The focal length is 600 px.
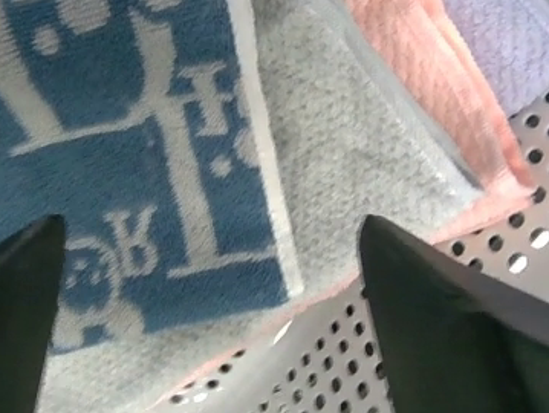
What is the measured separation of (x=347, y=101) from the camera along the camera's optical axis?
198 mm

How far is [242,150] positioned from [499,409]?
0.12 m

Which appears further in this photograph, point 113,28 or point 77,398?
point 77,398

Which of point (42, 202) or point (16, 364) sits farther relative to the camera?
point (42, 202)

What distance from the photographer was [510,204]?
8.83 inches

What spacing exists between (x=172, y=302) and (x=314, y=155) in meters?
0.07

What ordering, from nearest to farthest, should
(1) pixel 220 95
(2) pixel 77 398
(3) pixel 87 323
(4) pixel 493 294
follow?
(4) pixel 493 294
(1) pixel 220 95
(3) pixel 87 323
(2) pixel 77 398

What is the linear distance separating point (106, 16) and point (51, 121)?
0.04 metres

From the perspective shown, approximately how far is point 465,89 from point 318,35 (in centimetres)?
6.6

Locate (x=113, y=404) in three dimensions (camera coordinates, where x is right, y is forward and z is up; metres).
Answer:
(-0.065, 0.242, -0.079)

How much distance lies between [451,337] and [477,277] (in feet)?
0.04

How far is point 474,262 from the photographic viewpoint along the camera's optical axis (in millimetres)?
250

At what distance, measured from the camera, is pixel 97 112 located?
16.9 centimetres

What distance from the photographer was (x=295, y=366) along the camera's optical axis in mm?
295

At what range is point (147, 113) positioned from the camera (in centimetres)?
17.4

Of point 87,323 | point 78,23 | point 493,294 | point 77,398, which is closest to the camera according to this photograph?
point 493,294

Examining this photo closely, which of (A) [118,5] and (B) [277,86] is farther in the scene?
(B) [277,86]

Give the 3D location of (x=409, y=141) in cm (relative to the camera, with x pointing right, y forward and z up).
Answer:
(4.3, 19.7, 2.1)

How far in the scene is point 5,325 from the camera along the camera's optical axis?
0.11 m

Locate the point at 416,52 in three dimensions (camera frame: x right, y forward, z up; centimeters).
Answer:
(5.0, 21.4, 5.5)

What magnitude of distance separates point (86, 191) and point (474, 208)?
13.5cm

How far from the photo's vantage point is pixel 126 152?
179mm

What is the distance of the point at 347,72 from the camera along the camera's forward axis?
18.9 centimetres
